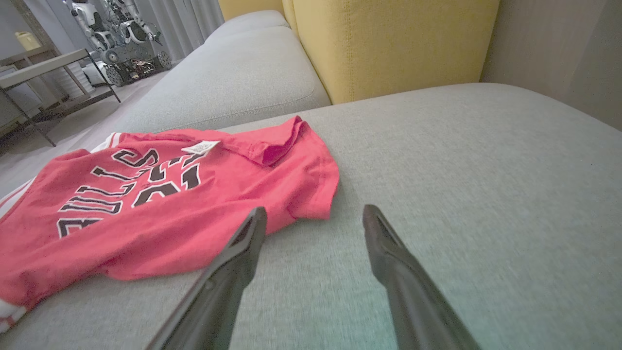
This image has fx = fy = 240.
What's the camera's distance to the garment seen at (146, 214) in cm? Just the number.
20.6
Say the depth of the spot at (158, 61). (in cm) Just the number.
268.2
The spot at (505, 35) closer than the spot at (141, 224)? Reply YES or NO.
NO
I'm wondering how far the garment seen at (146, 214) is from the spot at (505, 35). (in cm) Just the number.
63.9
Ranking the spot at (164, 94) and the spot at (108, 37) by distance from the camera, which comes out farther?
spot at (108, 37)
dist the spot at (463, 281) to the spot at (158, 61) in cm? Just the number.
350.5
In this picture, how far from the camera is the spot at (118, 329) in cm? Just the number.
15.8
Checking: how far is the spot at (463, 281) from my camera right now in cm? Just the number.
14.9
